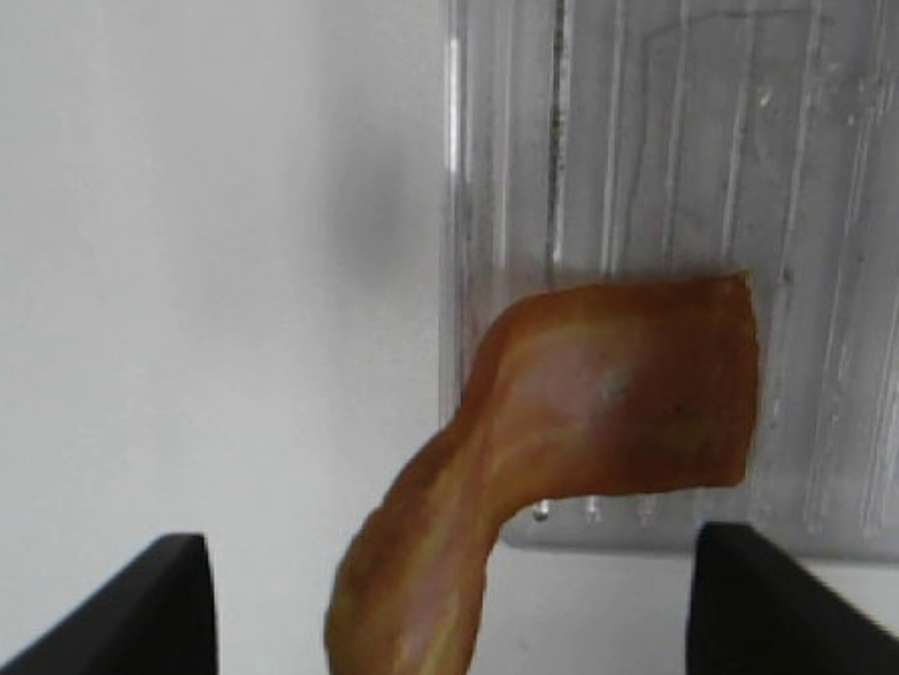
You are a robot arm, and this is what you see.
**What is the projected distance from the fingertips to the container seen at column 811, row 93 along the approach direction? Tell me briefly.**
About 7.7 cm.

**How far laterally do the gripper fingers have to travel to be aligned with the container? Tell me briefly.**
Estimate: 6.5 cm right.

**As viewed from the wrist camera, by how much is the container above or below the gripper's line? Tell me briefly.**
Moving 5.0 cm up aligns it.

